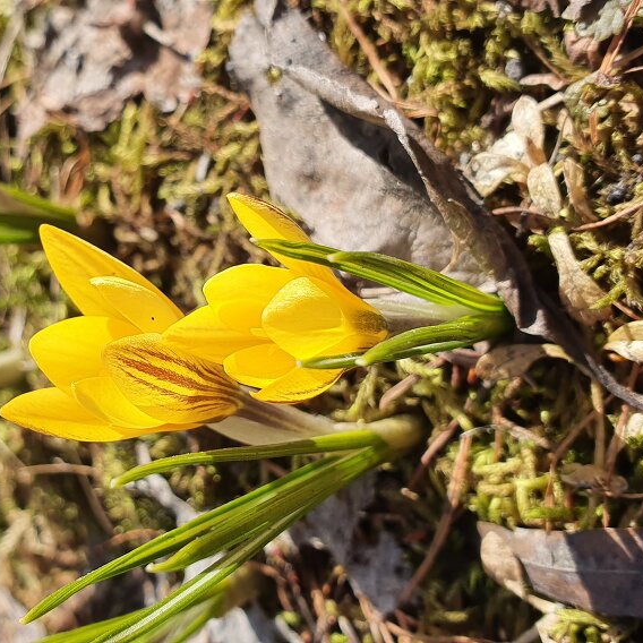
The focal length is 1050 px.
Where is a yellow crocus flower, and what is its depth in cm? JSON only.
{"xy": [116, 357], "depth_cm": 12.3}
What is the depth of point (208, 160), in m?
0.19
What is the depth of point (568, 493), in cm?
15.4
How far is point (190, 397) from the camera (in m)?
0.13
